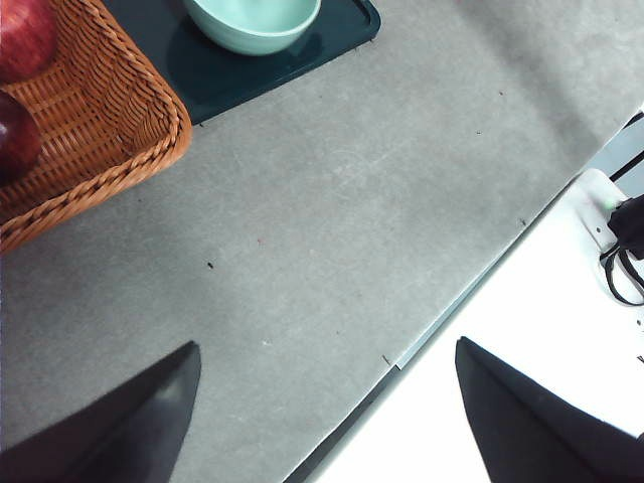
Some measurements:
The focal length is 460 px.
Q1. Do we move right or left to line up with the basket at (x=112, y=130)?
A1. Left.

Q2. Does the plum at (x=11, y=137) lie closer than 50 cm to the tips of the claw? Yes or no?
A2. Yes.

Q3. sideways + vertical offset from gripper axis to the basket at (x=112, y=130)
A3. 16.5 cm left; 2.9 cm up.

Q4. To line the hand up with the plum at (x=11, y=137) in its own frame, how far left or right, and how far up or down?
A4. 18.8 cm left; 3.4 cm up.

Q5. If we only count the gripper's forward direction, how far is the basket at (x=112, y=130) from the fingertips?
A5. 24.8 cm.

